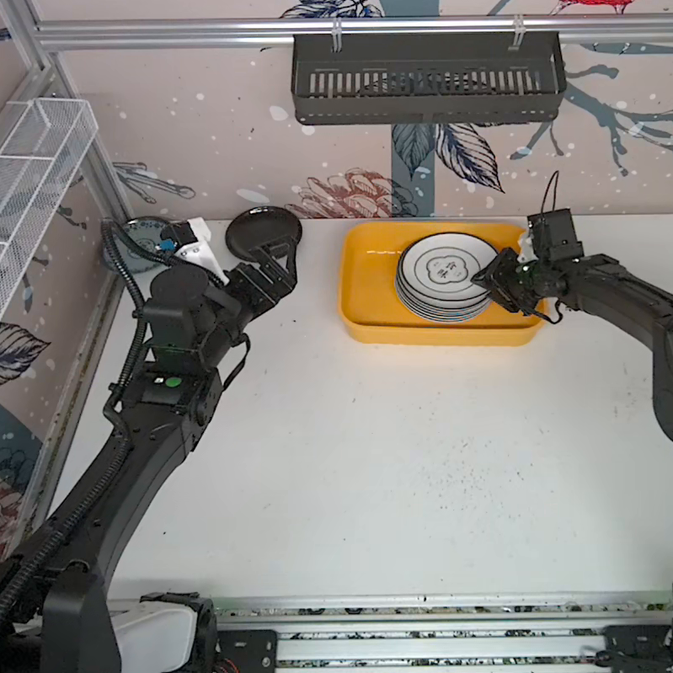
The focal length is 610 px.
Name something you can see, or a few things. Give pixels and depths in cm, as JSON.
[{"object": "black hanging basket", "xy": [385, 78], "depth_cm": 107.6}, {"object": "horizontal aluminium rail", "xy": [295, 24], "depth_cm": 95.6}]
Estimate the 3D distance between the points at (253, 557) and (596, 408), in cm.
55.7
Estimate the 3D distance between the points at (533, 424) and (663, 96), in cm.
61.1
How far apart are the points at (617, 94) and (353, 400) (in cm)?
69.0
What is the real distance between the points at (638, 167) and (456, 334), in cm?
50.9
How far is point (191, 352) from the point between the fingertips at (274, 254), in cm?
22.4
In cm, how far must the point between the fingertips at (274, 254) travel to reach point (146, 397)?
27.0
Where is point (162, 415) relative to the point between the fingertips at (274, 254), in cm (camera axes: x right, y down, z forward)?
-6.0, 15.8, -23.6
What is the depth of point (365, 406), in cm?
97.4
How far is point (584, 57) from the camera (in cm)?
100.7
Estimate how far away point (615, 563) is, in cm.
82.5
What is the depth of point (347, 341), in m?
1.037
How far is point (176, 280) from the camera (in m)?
0.617
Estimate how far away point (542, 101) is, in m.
0.919
